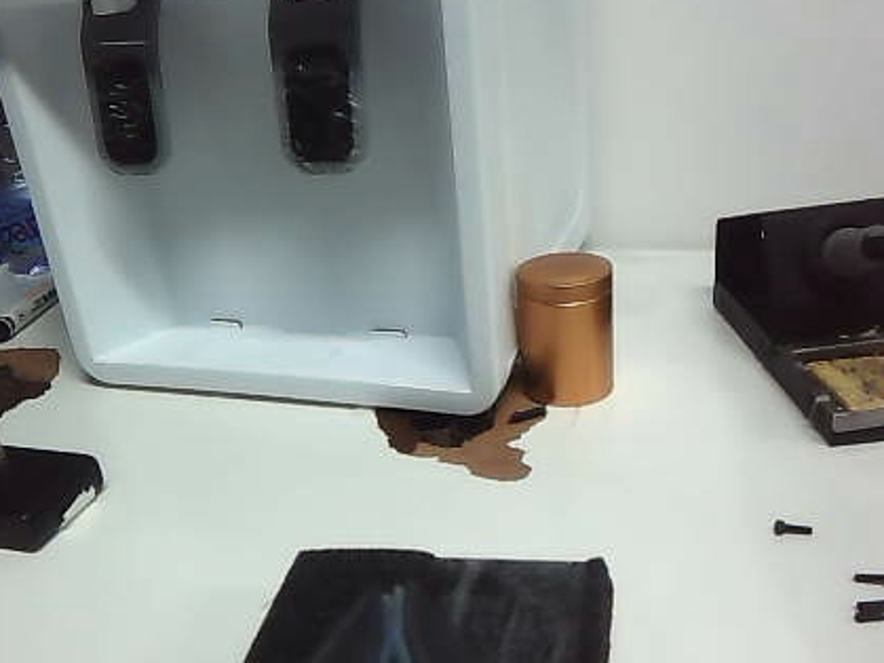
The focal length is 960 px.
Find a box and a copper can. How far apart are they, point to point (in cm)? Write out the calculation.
Box: pixel (5, 495), depth ≈ 42.4 cm
Copper can: pixel (562, 330), depth ≈ 45.7 cm
Gap in the image plane ≈ 26.3 cm
Depth gap = 45.7 - 42.4 = 3.3 cm
Distance = √(gap in the image plane² + depth gap²) = √(26.3² + 3.3²) = 26.5 cm
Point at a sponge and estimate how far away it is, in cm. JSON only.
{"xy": [522, 617], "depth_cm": 28.7}
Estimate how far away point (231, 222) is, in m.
0.512
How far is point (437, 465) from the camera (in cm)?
43.7
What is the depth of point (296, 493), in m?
0.429
